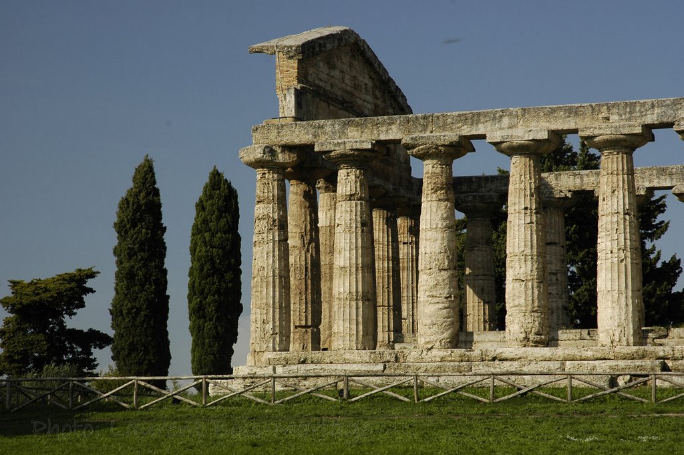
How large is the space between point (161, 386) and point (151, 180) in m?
9.15

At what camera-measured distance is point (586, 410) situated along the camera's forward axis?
36938 mm

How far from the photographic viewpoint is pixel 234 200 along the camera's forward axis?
6144 cm

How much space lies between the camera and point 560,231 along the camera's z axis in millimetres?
55969

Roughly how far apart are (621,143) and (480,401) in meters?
10.9

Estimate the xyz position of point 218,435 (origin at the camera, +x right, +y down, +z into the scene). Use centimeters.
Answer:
(-324, 543, 3528)

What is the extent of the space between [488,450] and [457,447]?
772mm

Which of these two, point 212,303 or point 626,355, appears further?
point 212,303

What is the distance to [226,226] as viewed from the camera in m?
60.4

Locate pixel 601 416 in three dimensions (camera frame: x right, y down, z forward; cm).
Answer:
(691, 503, 3594)

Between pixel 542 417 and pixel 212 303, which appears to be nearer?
pixel 542 417

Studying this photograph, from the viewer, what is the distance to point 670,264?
66.8m

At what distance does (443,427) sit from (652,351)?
423 inches

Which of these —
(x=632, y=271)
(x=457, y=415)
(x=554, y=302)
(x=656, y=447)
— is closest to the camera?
(x=656, y=447)

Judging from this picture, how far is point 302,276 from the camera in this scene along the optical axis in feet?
169

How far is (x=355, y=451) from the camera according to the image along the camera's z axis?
32406 millimetres

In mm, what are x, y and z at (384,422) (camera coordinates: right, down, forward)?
(1135, 5221, 36125)

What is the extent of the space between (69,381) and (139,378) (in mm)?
2454

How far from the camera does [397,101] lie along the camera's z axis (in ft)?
186

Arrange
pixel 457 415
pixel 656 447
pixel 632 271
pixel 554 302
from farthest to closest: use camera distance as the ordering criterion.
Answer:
pixel 554 302 → pixel 632 271 → pixel 457 415 → pixel 656 447

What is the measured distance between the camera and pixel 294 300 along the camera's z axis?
51.7m

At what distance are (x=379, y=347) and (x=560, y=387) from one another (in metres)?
11.6

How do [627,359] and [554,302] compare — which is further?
[554,302]
